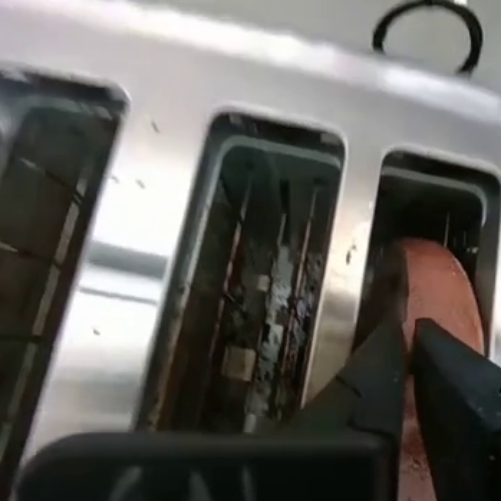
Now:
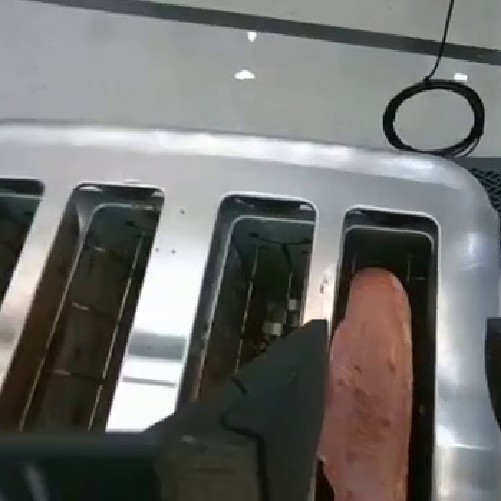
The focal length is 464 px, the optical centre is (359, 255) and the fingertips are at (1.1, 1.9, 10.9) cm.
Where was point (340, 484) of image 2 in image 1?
out of view
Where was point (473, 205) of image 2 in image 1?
out of view
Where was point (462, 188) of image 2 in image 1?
out of view
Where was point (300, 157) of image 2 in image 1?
[323, 66]
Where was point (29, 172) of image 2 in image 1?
out of view
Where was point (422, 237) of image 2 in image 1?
[471, 195]
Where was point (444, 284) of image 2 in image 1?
out of view
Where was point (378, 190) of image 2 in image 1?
[429, 126]
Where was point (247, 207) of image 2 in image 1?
[247, 131]
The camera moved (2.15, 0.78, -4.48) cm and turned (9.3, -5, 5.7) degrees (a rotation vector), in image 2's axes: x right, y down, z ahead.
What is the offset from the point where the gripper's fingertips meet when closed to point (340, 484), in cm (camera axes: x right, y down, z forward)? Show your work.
Same point in image 1: out of view, so can't triangulate
Estimated depth ≈ 14.0 cm
Right of the camera = (x - centre x) × depth / focal length = (340 - 359) × 14.0 / 464 = -0.6 cm
Down from the camera = (y - centre y) × depth / focal length = (484 - 255) × 14.0 / 464 = 6.9 cm
From the fingertips = (right, down, depth) - fingertips = (-0.6, 6.9, 14.0) - (1.1, 1.9, 10.9) = (-1.7, 5.0, 3.1) cm
Is that point where the fingertips would close? no
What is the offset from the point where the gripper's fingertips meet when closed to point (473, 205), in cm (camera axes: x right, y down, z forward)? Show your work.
Same point in image 1: out of view, so can't triangulate
Estimated depth ≈ 18.5 cm
Right of the camera = (x - centre x) × depth / focal length = (473 - 359) × 18.5 / 464 = 4.5 cm
Down from the camera = (y - centre y) × depth / focal length = (205 - 255) × 18.5 / 464 = -2.0 cm
From the fingertips = (right, down, depth) - fingertips = (4.5, -2.0, 18.5) - (1.1, 1.9, 10.9) = (3.4, -3.9, 7.6) cm
Is that point where the fingertips would close? no
